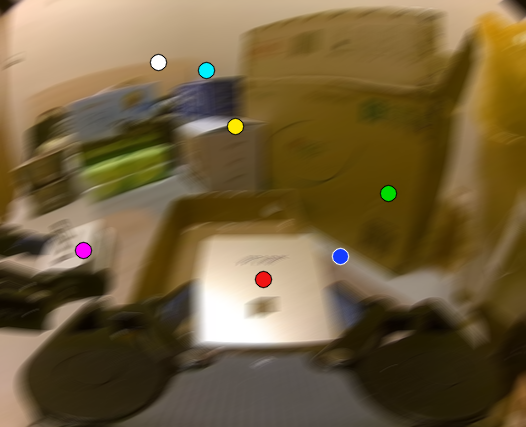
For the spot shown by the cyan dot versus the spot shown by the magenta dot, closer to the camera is the spot shown by the magenta dot.
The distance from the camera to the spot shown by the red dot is fourteen centimetres.
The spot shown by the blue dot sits thirty-nine centimetres from the camera.
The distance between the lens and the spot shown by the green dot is thirty centimetres.
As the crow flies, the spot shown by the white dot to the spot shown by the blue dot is one hundred eighty-eight centimetres.
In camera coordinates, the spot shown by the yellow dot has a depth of forty-two centimetres.
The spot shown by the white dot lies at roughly one hundred forty-two centimetres from the camera.
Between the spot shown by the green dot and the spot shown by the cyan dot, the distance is one hundred seventy-five centimetres.
